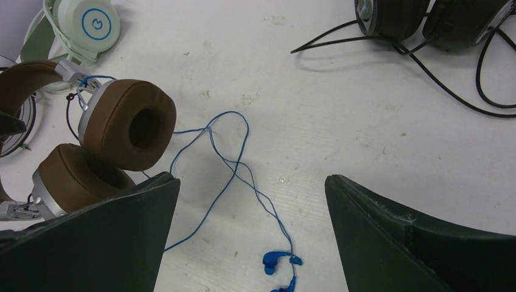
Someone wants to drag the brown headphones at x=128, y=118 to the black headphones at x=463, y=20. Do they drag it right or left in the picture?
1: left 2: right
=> 2: right
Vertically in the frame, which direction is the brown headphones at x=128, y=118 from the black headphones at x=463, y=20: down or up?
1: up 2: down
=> 2: down
